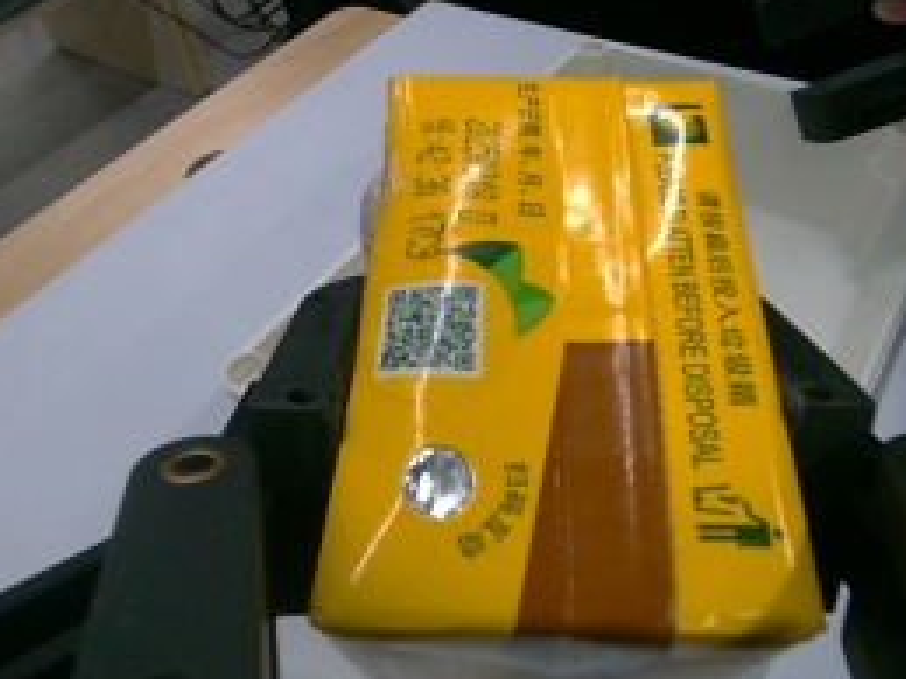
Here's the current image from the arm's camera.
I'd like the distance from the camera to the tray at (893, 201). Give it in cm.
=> 36.0 cm.
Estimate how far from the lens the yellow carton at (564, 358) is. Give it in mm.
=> 78 mm.
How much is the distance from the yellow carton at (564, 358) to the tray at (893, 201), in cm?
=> 35.1 cm.
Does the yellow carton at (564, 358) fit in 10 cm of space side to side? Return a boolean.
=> True
